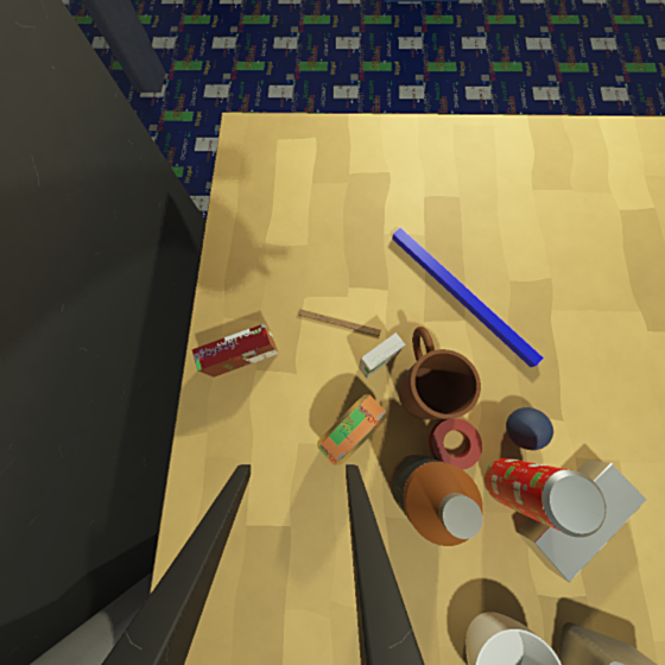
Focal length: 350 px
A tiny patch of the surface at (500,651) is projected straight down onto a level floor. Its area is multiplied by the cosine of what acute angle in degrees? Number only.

0

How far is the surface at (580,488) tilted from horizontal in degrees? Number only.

0

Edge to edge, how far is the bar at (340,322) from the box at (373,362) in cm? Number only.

1.8

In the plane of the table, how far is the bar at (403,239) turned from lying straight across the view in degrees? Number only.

48

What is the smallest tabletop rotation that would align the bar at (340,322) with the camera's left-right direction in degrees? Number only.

15

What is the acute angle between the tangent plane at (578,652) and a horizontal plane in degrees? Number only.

90

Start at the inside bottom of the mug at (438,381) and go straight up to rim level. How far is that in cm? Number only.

9.1

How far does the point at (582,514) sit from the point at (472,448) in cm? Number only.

13.2

